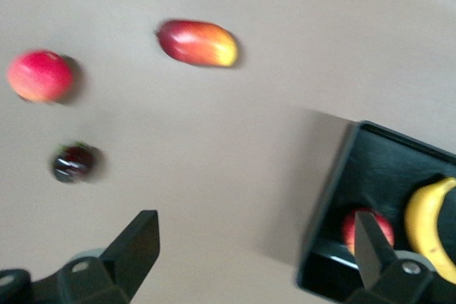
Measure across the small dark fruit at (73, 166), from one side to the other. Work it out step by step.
Real size ≈ 5.5 cm
Edges: (73, 146), (73, 182)
Size in the image = 182 - 146 = 36 px
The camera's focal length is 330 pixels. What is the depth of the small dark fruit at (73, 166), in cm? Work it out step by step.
Depth = focal length * real size / size in the image = 330 * 5.5 / 36 = 50.4 cm
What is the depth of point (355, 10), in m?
0.516
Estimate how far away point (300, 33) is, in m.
0.522
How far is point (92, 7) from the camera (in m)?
0.537
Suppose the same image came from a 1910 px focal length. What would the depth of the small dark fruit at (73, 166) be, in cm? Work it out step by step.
Depth = focal length * real size / size in the image = 1910 * 5.5 / 36 = 291.8 cm
